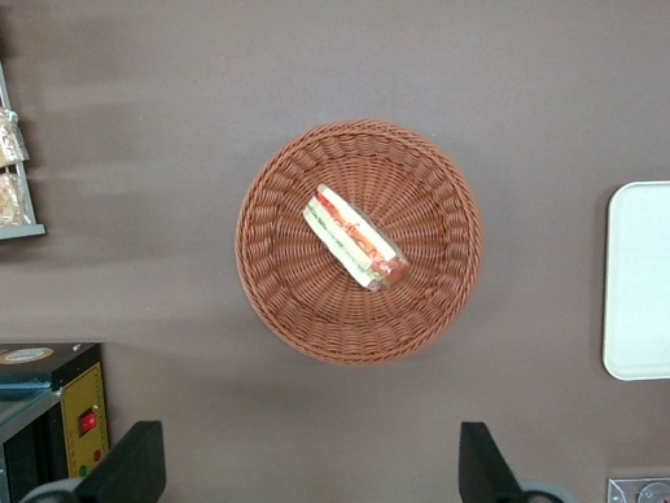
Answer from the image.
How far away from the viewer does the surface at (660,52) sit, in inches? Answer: 23.7
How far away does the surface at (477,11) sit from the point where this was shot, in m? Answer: 0.601
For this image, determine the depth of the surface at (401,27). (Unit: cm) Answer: 60.3
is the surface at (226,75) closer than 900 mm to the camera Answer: yes
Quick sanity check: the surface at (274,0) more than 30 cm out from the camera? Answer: yes
